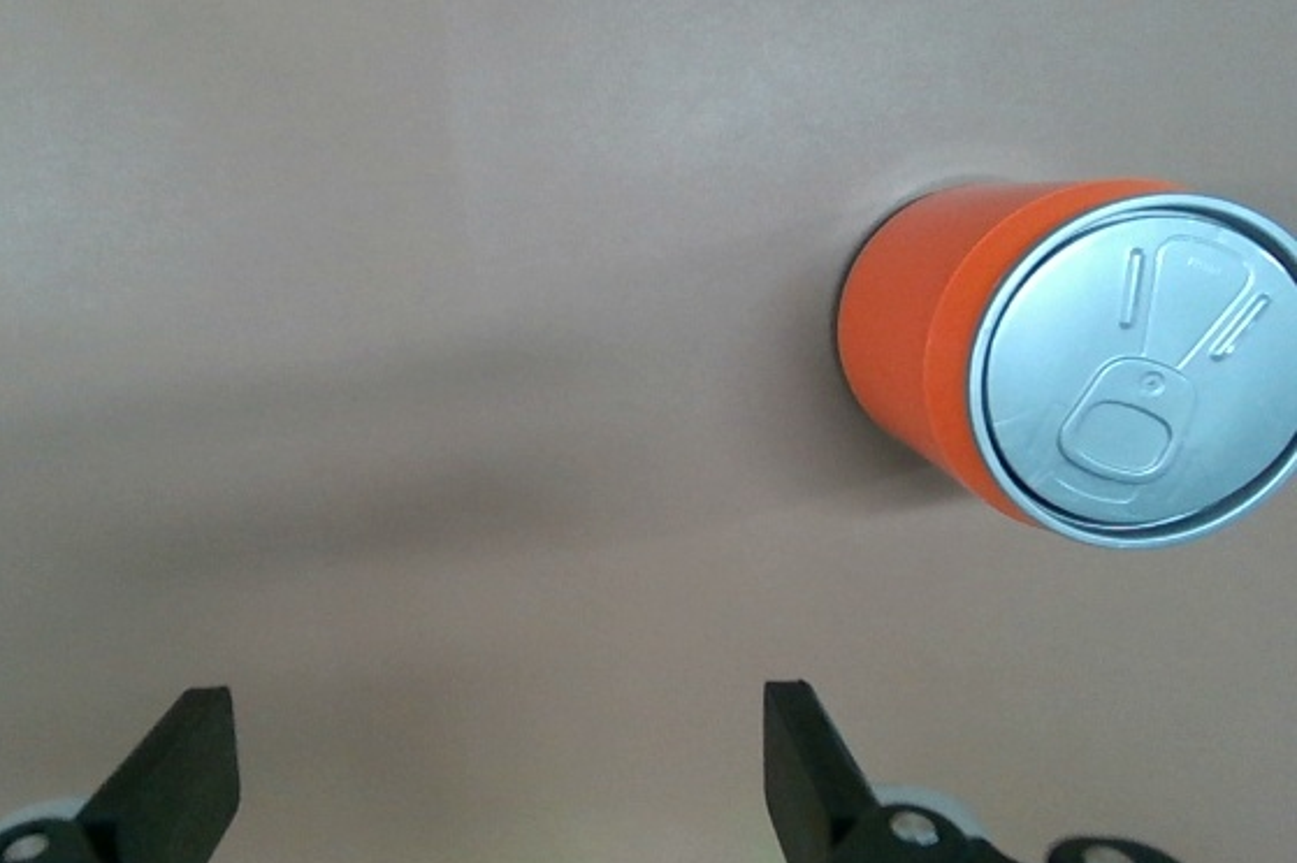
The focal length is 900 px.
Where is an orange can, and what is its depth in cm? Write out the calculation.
Pixel: (1077, 344)
Edges: (1067, 184), (1067, 534)
Size in pixels = 534 - 184 = 350 px
True size ≈ 16.9 cm
Depth = focal length * true size / size in pixels = 900 * 16.9 / 350 = 43.5 cm
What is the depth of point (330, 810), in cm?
70.8
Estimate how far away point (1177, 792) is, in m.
0.67
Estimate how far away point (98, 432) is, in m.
0.65
